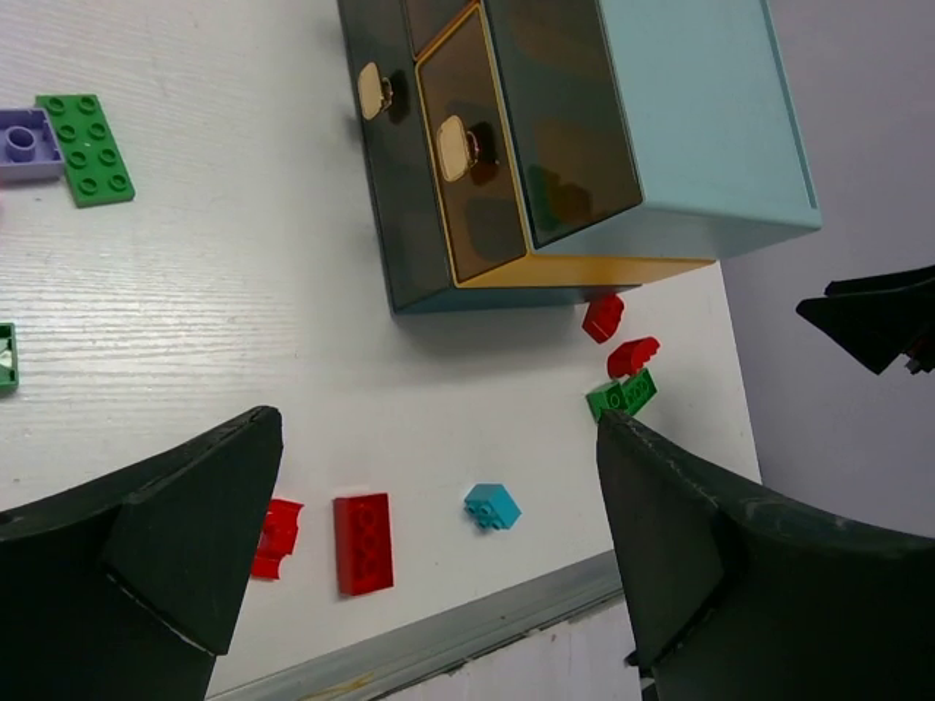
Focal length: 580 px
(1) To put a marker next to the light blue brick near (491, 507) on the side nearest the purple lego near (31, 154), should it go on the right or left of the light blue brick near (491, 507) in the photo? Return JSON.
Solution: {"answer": "left"}
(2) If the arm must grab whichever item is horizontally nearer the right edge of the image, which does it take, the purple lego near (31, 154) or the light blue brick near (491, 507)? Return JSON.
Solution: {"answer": "the light blue brick"}
